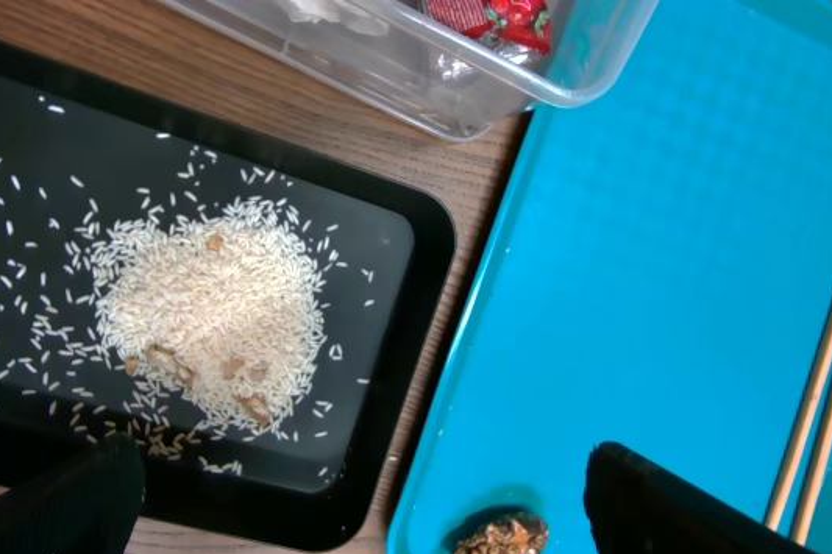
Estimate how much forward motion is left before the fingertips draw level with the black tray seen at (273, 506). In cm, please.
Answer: 12.1 cm
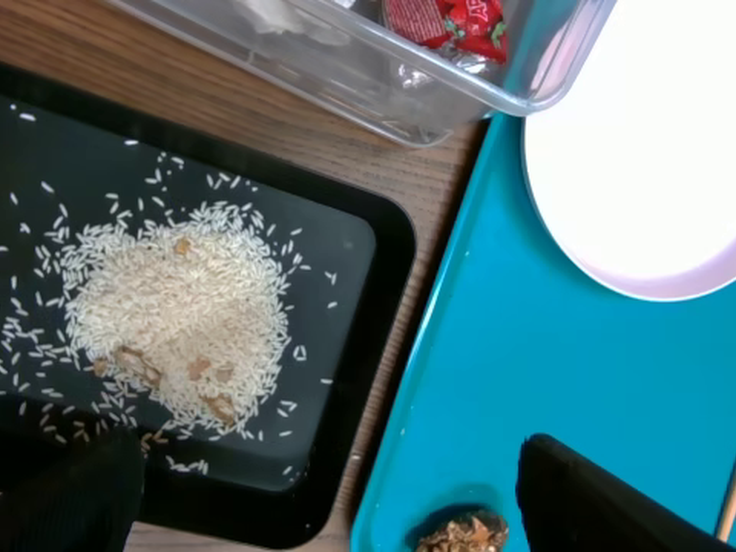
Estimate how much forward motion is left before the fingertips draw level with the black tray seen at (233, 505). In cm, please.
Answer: 11.9 cm
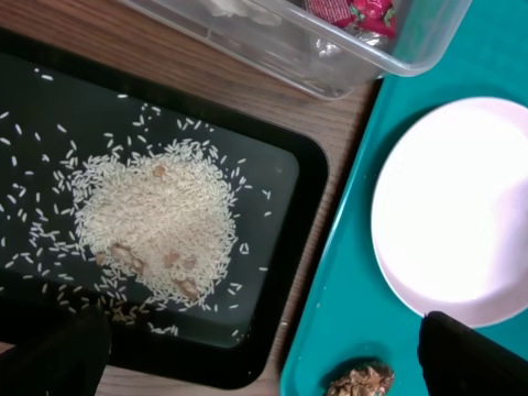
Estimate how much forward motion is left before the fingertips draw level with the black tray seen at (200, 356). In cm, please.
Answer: 12.2 cm
